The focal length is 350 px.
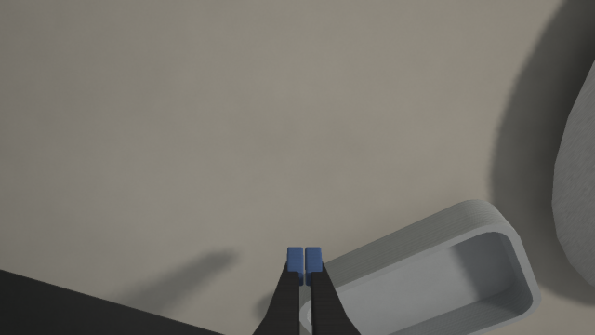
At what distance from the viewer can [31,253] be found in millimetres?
198

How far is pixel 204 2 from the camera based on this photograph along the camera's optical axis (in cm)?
13.6

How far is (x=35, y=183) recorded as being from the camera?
0.575 ft

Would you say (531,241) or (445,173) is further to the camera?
(531,241)

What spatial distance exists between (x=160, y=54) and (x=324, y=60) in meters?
0.069

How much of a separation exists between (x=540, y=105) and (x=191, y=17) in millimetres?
159

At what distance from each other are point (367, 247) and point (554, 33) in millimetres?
132

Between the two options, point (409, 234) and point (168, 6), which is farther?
point (409, 234)

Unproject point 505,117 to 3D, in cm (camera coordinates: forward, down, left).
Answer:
(16.3, -2.3, -9.7)

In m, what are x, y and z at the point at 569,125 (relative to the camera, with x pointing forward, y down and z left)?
(0.148, -0.018, -0.115)

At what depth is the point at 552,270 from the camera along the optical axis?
21.4cm

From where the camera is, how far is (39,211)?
184 mm

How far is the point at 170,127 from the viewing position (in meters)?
0.162

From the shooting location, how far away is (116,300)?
0.717 feet

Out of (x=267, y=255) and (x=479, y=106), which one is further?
(x=267, y=255)

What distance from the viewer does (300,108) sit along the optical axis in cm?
15.9

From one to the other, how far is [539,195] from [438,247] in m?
0.065

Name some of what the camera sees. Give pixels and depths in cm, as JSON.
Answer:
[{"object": "tray", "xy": [438, 282], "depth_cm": 21.3}]
